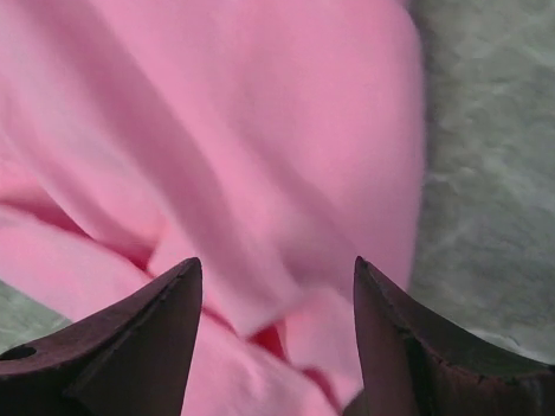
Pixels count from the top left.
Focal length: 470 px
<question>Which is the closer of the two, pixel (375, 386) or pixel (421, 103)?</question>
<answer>pixel (375, 386)</answer>
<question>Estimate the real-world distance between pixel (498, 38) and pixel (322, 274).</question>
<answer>roughly 11.4cm</answer>
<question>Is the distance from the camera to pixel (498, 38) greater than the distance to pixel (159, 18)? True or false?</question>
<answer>false</answer>
